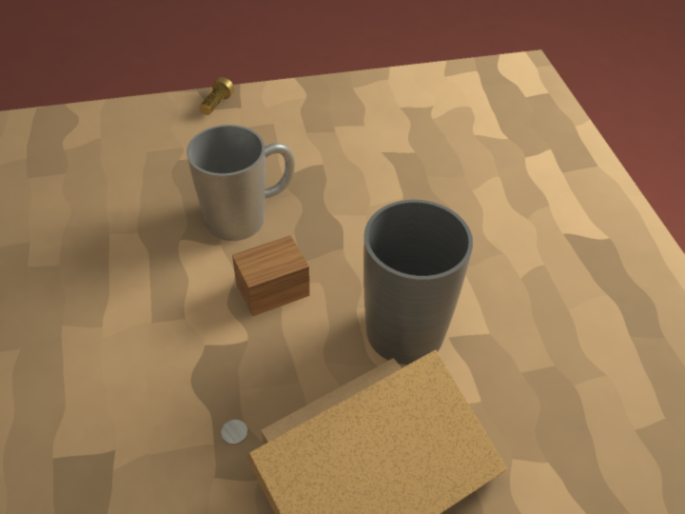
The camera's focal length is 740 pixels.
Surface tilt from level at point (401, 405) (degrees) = 22
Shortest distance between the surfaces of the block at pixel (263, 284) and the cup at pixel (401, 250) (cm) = 5.8
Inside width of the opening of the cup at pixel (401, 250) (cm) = 7.9
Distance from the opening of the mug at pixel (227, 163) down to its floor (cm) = 8.9
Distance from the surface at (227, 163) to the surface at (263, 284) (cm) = 15.6
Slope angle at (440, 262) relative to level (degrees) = 87
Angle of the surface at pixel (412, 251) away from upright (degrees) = 3
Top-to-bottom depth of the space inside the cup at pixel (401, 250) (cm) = 11.9
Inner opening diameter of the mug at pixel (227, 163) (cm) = 6.8
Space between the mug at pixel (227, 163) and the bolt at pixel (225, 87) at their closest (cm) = 13.7
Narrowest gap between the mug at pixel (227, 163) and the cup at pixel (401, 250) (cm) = 14.0
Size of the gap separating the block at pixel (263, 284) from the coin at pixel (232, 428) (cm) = 10.7
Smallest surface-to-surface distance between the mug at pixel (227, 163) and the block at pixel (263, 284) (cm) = 4.8
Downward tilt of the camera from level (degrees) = 49
